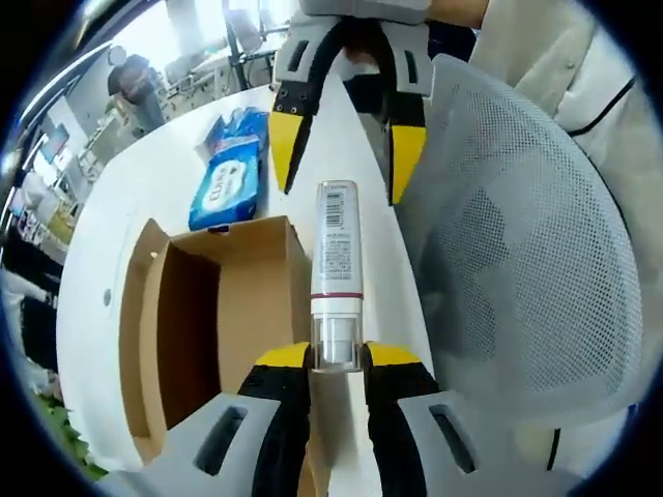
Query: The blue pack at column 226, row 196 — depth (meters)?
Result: 0.295 m
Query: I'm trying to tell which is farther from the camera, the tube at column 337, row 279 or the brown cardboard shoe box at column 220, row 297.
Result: The brown cardboard shoe box
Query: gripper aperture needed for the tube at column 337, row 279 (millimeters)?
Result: 27 mm
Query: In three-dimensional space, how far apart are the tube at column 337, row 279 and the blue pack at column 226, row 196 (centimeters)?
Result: 26.4 cm
